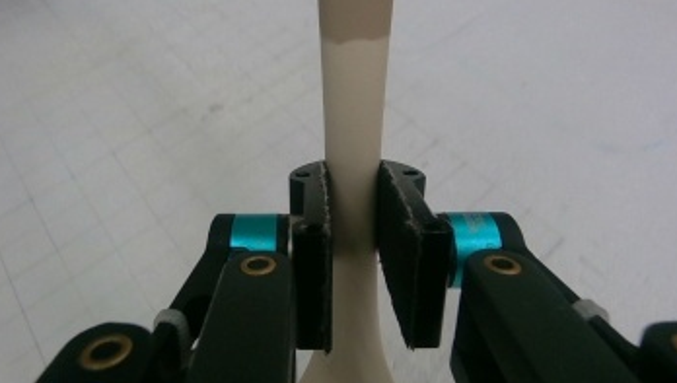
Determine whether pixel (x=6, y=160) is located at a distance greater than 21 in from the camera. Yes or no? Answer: no
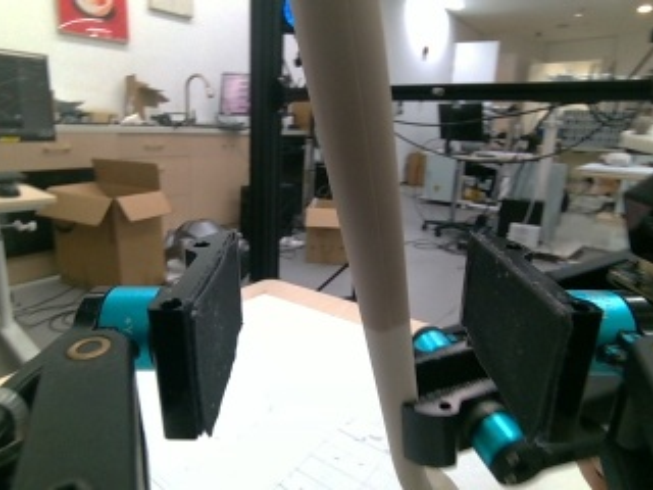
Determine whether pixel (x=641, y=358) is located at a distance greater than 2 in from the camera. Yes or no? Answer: yes
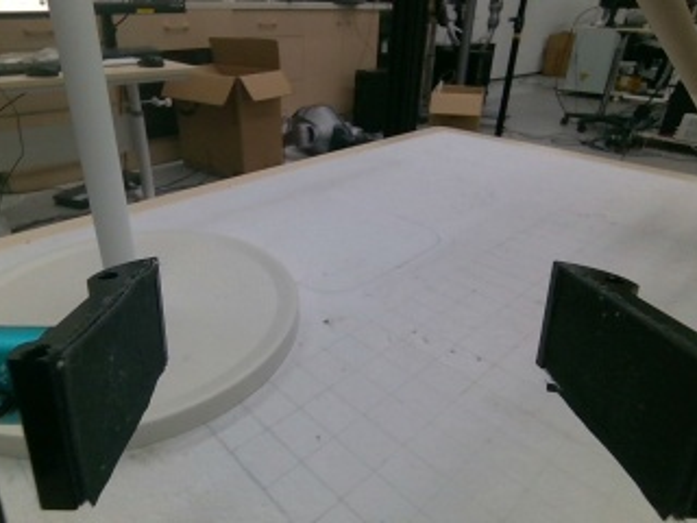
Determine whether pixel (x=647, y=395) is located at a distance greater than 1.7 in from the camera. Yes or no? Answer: yes
